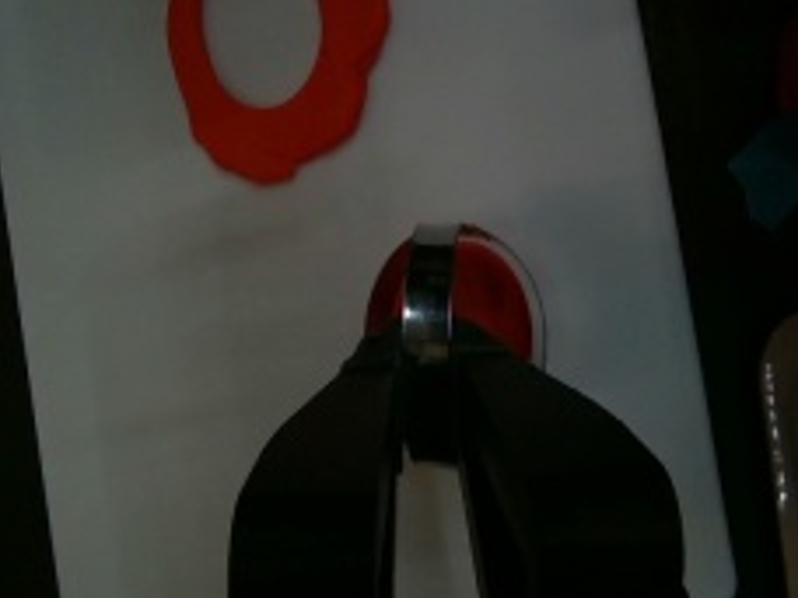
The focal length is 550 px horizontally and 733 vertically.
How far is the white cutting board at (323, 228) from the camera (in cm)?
22.6
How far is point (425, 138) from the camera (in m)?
0.211
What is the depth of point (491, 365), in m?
0.108
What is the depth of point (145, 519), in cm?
23.1
